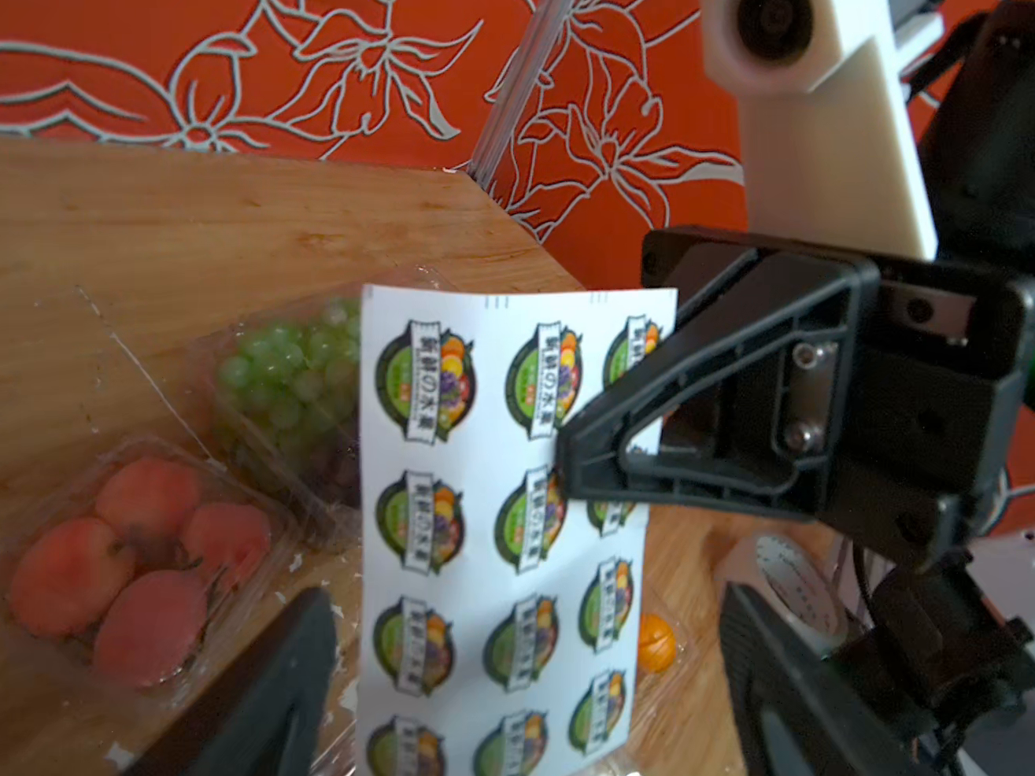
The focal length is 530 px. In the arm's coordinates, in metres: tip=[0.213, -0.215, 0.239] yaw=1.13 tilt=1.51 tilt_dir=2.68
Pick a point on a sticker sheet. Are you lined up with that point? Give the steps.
Sticker sheet: at (460, 511)
Where the gripper would land, going straight down: (430, 729)
Gap right in the picture ≈ -0.012 m (measured in the arm's xy plane; from this camera angle, the point appears right of the landing spot)
Gap up in the picture ≈ 0.021 m
Picture right, in the arm's axes = (cos(yaw), sin(yaw)) = (cos(1.13), sin(1.13)) = (0.427, 0.904)
Picture up, in the arm's axes = (-sin(yaw), cos(yaw)) = (-0.904, 0.427)
Move = gap right · picture right + gap up · picture up = -0.012 · (0.427, 0.904) + 0.021 · (-0.904, 0.427) = (-0.024, -0.002) m
Goal = tip + move = (0.213, -0.215) + (-0.024, -0.002) = (0.189, -0.217) m
Distance to move = √((-0.024)² + (-0.002)²) = 0.024 m
Lined up (within 0.02 m)? 0.024 ≥ 0.02, so no
